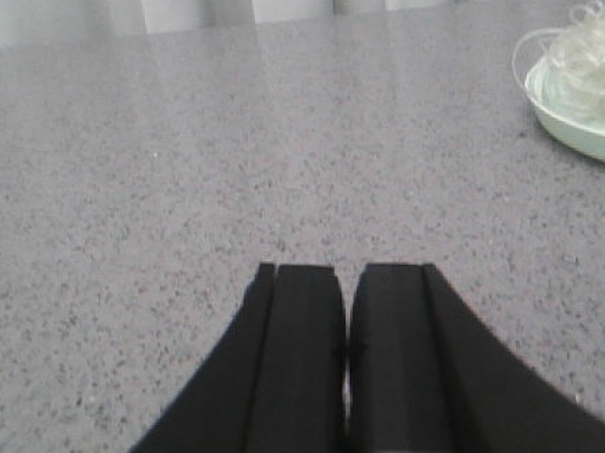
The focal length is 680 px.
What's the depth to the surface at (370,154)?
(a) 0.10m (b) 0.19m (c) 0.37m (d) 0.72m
(c)
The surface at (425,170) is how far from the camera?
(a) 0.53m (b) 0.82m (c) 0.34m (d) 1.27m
(c)
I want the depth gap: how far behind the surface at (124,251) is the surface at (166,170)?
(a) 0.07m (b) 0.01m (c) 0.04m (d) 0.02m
(a)
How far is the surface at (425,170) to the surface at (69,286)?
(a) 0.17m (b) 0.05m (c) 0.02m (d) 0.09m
(a)
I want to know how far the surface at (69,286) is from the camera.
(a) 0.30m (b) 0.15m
(a)
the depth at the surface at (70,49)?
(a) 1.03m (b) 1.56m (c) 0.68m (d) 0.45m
(c)
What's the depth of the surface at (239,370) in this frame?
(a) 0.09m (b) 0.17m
(a)
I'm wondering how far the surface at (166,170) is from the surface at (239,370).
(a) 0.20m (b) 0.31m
(b)
